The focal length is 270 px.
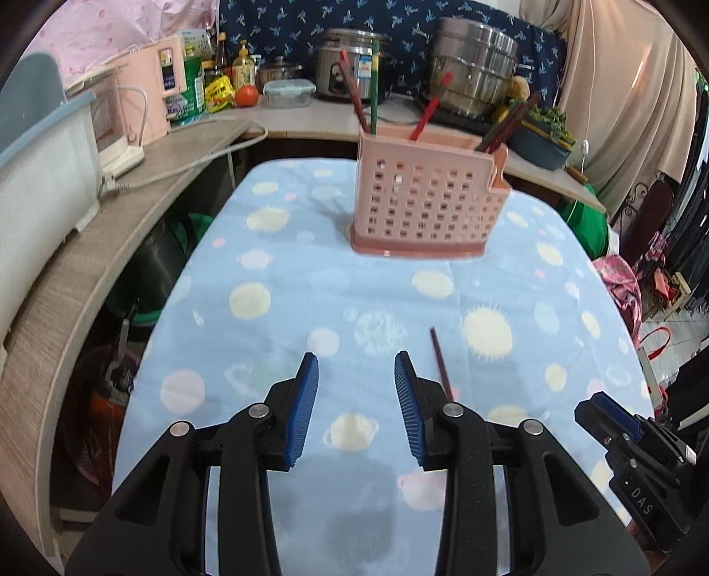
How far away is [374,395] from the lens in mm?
221

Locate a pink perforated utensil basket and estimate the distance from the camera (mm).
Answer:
(426, 208), 283 mm

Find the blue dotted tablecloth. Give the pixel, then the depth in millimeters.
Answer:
[310,319], 263 millimeters

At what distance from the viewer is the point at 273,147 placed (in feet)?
1.89

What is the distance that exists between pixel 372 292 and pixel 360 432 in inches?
5.76

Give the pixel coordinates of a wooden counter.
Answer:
(89, 248)

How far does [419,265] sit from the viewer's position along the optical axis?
1.063 feet

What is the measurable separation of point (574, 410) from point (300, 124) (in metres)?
0.72

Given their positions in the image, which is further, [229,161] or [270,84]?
[270,84]

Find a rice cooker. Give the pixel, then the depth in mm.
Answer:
(355, 60), 592 mm

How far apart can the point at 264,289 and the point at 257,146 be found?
496 millimetres

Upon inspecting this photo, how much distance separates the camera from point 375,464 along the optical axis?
182 mm

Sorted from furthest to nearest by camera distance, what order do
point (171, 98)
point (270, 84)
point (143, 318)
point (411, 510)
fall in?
1. point (270, 84)
2. point (171, 98)
3. point (143, 318)
4. point (411, 510)

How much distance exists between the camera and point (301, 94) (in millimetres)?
616

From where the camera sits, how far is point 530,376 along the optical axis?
236 millimetres

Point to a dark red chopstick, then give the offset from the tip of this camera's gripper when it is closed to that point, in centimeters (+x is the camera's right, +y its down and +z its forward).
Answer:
[441,364], offset (8.2, 3.9, 11.2)

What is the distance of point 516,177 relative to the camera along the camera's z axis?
599mm

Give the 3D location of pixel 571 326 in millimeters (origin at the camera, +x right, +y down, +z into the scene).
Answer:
(292, 52, 280)

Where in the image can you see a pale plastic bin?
(40,177)

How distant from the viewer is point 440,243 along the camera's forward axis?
322 millimetres

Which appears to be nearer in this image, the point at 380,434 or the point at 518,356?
the point at 380,434

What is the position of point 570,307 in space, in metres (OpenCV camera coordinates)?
(0.310, 0.029, 0.301)

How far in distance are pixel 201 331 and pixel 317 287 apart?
13.2 cm
